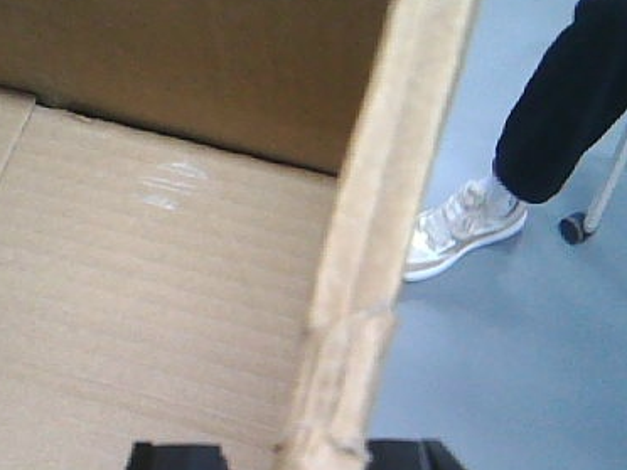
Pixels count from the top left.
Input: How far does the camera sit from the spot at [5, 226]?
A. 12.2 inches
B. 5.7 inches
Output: A
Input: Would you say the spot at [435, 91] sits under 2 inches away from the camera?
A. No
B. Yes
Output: A
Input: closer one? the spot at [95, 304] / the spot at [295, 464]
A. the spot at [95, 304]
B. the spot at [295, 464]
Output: B
